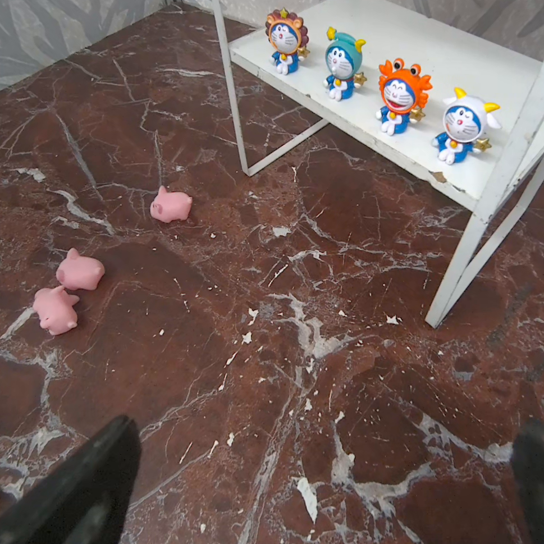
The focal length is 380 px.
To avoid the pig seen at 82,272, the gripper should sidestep right.
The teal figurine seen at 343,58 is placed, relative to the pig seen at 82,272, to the right in this shot.
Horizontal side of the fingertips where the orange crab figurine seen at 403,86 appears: right
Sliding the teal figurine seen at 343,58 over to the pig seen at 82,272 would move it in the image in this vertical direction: down.
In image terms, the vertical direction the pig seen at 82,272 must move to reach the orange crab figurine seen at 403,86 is up.
